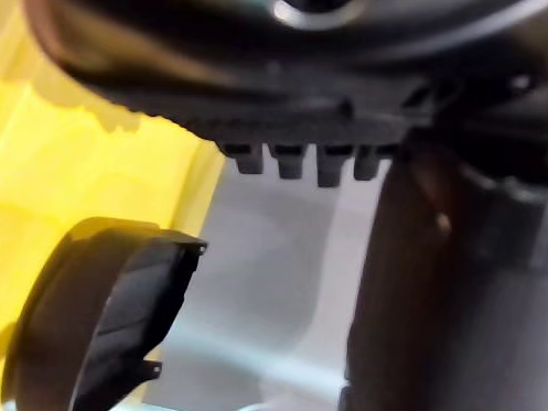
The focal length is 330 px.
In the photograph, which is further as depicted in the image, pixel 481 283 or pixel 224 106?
pixel 224 106

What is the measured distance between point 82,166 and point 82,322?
0.09 m

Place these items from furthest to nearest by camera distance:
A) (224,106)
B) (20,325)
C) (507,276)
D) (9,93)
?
(20,325) > (9,93) > (224,106) > (507,276)

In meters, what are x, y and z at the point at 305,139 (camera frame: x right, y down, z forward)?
(0.007, -0.014, 0.071)

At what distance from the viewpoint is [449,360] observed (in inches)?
1.60

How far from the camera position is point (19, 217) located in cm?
17.6

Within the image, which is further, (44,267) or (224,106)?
(44,267)

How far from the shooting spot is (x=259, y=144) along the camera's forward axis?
0.286 ft

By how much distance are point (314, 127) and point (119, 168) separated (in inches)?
9.22

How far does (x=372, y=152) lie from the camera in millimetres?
88

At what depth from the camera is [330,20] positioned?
42 millimetres

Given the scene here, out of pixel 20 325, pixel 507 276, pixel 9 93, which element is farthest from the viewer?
pixel 20 325

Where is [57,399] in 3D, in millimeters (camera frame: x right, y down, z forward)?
(-114, 103, 184)

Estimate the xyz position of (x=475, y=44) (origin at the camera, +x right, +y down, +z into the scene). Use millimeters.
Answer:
(26, -21, 41)

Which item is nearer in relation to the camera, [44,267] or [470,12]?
[470,12]

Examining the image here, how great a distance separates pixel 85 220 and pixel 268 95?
0.22 metres

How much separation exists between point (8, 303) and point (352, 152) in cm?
19.1

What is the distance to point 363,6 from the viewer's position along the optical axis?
0.134 feet

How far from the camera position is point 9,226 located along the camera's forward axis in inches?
6.73

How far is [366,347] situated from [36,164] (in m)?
0.19

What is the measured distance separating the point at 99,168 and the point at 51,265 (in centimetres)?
6.8

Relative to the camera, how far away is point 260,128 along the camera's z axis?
0.227 feet

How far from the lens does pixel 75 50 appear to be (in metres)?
0.05
